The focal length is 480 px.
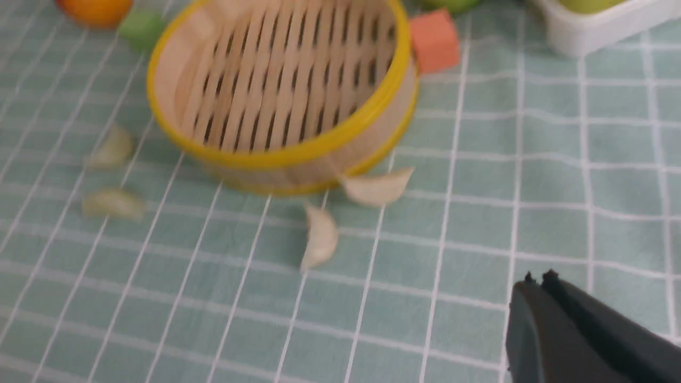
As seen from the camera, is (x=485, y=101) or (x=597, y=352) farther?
(x=485, y=101)

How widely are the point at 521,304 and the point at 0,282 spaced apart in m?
0.48

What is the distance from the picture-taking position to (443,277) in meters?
0.34

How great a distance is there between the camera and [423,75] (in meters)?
0.43

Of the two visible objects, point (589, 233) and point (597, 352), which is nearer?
point (597, 352)

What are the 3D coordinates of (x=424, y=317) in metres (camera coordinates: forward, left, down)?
(0.329, -0.050, 0.080)

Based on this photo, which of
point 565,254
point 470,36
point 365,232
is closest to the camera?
point 565,254

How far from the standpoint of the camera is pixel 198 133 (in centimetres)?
40.1

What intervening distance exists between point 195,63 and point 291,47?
88mm

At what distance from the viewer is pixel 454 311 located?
1.071ft

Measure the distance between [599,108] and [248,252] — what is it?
11.51 inches

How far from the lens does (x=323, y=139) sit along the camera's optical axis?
0.34m

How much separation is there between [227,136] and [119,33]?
19.2cm

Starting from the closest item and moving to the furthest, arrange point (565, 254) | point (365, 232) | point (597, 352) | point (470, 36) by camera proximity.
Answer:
point (597, 352) → point (565, 254) → point (365, 232) → point (470, 36)

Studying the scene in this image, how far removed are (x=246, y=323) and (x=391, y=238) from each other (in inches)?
4.89

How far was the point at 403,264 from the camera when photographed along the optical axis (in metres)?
0.35

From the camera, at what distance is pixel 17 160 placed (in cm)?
48.9

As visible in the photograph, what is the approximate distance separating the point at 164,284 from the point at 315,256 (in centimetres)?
13.0

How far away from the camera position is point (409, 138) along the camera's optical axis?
397 mm

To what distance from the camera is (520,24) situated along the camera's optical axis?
16.76 inches

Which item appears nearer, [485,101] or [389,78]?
[389,78]

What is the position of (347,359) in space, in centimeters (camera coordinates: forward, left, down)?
(32.9, 0.2, 10.8)

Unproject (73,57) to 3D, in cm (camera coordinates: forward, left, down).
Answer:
(53.8, 30.8, -15.9)
